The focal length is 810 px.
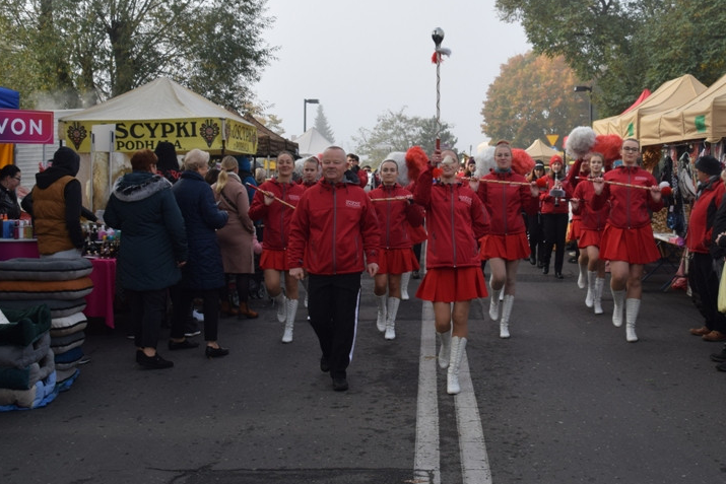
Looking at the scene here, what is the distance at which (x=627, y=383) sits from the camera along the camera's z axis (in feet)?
22.1

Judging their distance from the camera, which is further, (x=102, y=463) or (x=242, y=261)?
(x=242, y=261)

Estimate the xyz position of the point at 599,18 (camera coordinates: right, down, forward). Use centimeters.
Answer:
(1181, -1115, 3977)

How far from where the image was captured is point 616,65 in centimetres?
3544

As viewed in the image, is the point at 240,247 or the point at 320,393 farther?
the point at 240,247

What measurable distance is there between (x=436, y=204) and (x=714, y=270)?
9.83 ft

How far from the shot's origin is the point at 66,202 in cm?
804

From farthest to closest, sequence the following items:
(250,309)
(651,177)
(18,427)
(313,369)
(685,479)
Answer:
(250,309) > (651,177) > (313,369) > (18,427) > (685,479)

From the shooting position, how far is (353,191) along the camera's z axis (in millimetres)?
6776

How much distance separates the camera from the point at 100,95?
25058mm

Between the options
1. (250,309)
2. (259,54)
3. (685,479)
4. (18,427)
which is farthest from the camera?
(259,54)

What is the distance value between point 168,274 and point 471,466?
373cm

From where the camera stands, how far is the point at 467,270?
6712 millimetres

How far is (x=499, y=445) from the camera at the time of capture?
517 centimetres

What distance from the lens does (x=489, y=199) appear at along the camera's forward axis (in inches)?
368

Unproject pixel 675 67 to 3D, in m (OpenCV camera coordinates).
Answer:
(10.63, -5.94, 26.99)

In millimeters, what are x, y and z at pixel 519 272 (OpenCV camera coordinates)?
(2837, 553, 14639)

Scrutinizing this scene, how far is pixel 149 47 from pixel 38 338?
68.5 feet

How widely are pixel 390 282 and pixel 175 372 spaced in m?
2.71

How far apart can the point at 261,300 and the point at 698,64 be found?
68.0 feet

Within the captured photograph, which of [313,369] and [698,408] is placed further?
[313,369]

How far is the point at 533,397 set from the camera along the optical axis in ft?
20.7

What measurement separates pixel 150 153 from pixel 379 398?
3.22 m
